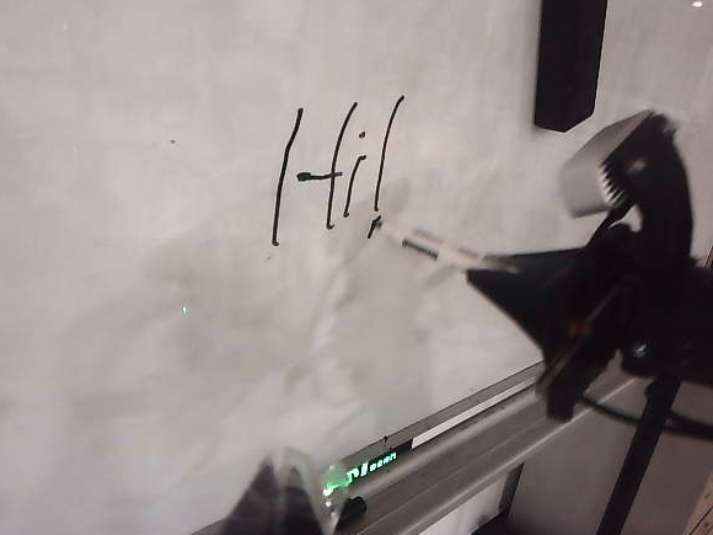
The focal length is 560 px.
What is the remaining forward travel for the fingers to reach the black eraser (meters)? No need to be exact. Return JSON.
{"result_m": 0.38}
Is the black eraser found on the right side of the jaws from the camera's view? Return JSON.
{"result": true}
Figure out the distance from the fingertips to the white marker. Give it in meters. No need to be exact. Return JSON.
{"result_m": 0.29}
